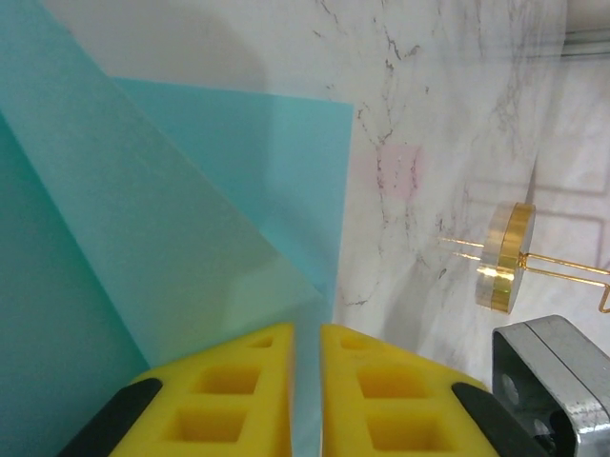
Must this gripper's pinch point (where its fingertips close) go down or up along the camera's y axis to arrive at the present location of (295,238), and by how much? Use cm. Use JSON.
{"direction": "up", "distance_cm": 2.7}

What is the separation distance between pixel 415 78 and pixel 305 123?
7.4cm

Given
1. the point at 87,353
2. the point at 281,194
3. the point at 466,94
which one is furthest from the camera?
the point at 466,94

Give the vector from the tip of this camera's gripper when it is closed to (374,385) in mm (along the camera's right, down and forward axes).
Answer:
(12, 0, -25)

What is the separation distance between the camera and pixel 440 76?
6.63 inches

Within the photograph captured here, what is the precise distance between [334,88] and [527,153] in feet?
1.59

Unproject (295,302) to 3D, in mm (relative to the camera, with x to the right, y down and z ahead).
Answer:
(-2, 20, 100)

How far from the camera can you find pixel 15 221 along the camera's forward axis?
5.0 centimetres

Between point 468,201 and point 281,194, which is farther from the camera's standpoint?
point 468,201

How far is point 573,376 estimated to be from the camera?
104 mm

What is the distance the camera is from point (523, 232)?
45.8 cm

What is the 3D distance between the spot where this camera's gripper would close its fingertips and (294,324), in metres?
0.008

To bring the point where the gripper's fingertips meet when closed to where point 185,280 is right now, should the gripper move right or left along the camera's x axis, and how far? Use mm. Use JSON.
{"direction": "left", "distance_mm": 25}

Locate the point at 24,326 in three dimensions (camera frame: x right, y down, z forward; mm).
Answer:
(-40, 14, 53)

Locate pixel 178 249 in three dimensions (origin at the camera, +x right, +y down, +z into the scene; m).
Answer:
(-0.024, 0.004, 0.072)

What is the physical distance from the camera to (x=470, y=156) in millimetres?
242

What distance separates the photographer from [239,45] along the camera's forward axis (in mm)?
74

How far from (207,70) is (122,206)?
0.096 feet

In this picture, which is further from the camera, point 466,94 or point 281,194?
point 466,94

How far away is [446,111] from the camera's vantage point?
185 mm

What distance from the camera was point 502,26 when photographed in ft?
0.81

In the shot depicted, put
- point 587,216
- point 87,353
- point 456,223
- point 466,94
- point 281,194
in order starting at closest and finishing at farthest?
point 87,353, point 281,194, point 466,94, point 456,223, point 587,216

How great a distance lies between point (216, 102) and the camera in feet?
0.24

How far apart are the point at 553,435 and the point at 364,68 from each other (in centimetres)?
12.2

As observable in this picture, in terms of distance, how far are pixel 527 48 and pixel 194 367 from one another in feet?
1.29

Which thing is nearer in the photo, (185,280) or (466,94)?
(185,280)

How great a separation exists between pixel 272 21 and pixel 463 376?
0.08 m
